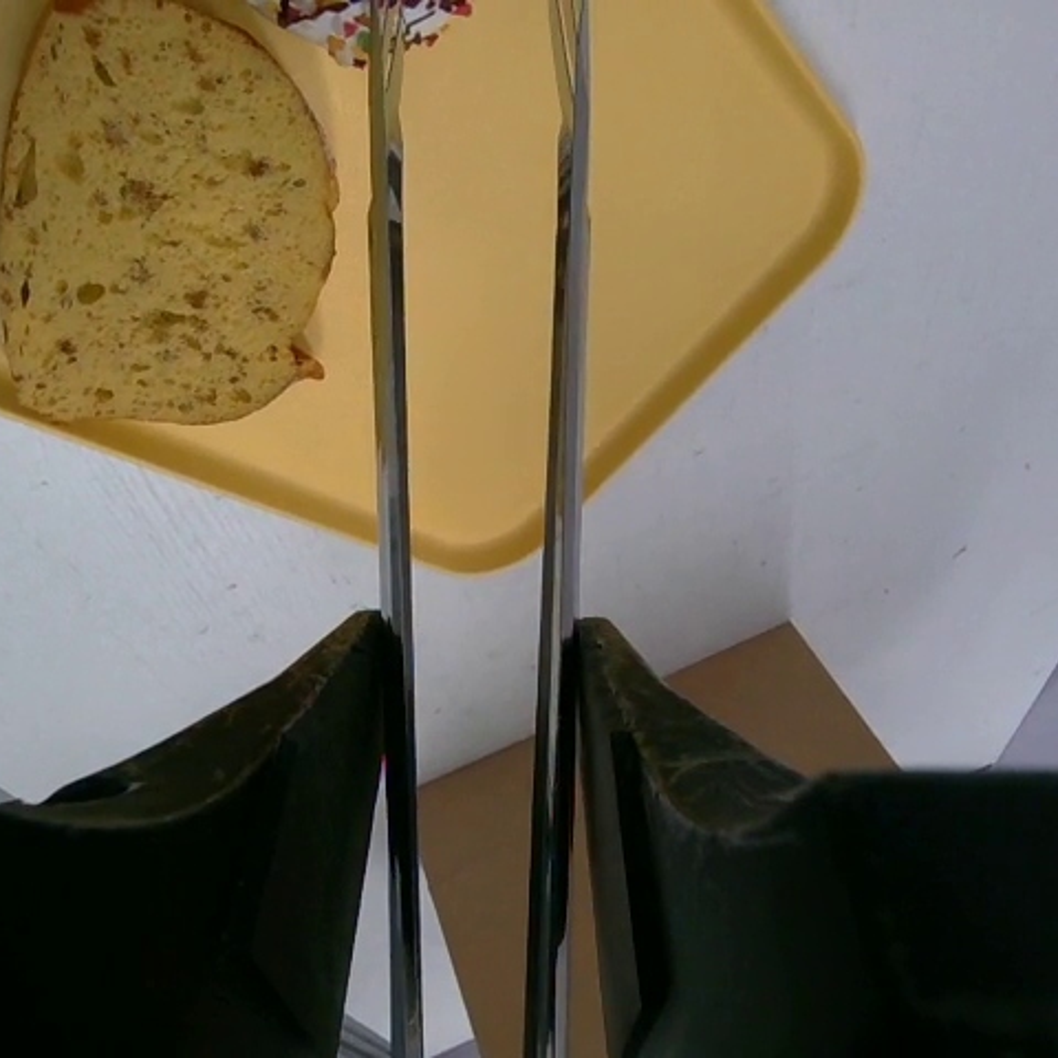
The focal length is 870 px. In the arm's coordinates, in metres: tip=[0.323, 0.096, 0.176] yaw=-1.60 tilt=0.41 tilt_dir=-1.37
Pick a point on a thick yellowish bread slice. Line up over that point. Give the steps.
Thick yellowish bread slice: at (168, 199)
Going straight down, the gripper lands at: (302, 271)
Error right in the image ≈ -0.029 m
Error up in the image ≈ 0.026 m
Image right, in the arm's axes = (cos(yaw), sin(yaw)) = (cos(-1.60), sin(-1.60)) = (-0.029, -1.000)
Image up, in the arm's axes = (-sin(yaw), cos(yaw)) = (1.000, -0.029)
Move = error right * image right + error up * image up = -0.029 * (-0.029, -1.000) + 0.026 * (1.000, -0.029) = (0.027, 0.028) m
New position = tip + move = (0.323, 0.096) + (0.027, 0.028) = (0.350, 0.124) m
Length of the move = sqrt(0.027^2 + 0.028^2) = 0.039 m
Already lined up (within 0.02 m)? 0.039 >= 0.02, so no
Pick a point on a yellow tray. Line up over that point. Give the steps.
Yellow tray: at (728, 164)
Going straight down, the gripper lands at: (302, 271)
Error right in the image ≈ 0.149 m
Error up in the image ≈ -0.001 m
Image right, in the arm's axes = (cos(yaw), sin(yaw)) = (cos(-1.60), sin(-1.60)) = (-0.029, -1.000)
Image up, in the arm's axes = (-sin(yaw), cos(yaw)) = (1.000, -0.029)
Move = error right * image right + error up * image up = 0.149 * (-0.029, -1.000) + (-0.001) * (1.000, -0.029) = (-0.005, -0.149) m
New position = tip + move = (0.323, 0.096) + (-0.005, -0.149) = (0.318, -0.053) m
Length of the move = sqrt((-0.005)^2 + (-0.149)^2) = 0.149 m
Already lined up (within 0.02 m)? 0.149 >= 0.02, so no
